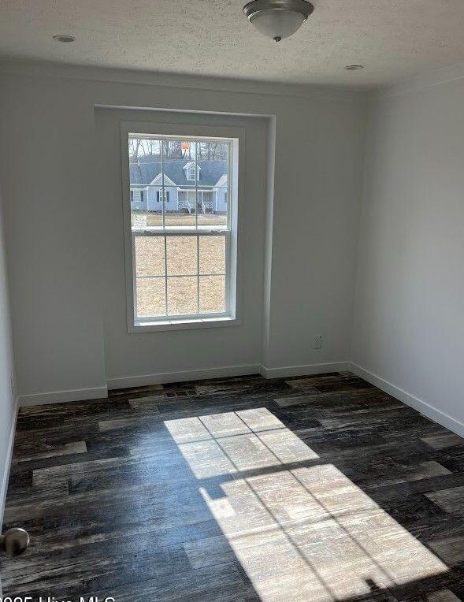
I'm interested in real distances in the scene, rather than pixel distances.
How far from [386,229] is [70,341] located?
9.60 feet

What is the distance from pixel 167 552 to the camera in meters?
2.42

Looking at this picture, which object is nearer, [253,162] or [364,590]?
[364,590]

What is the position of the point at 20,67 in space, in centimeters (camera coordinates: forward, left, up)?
(360, 154, 170)

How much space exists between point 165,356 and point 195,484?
5.74 ft

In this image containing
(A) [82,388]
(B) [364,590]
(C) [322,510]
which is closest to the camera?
(B) [364,590]

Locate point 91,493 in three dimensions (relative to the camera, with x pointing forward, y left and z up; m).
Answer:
(2.90, 0.83, -1.14)

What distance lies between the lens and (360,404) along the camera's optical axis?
4271 millimetres

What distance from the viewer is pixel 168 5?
245cm

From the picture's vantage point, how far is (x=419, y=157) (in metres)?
4.00

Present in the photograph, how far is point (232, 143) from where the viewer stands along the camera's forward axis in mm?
4507

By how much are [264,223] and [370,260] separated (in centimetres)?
107

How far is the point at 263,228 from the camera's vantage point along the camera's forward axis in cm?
466

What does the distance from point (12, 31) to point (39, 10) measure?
479 millimetres

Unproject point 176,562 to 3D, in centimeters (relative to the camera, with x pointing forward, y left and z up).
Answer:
(236, 27, -126)

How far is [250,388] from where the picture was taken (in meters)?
4.58

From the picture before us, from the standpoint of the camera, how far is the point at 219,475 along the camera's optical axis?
3.12 metres

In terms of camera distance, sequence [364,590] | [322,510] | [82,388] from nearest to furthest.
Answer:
[364,590] < [322,510] < [82,388]

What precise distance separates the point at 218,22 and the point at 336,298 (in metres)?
2.90

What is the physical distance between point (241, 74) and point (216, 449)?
9.46 ft

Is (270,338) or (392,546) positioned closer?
(392,546)

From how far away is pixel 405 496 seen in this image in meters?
2.93

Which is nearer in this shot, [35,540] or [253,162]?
[35,540]
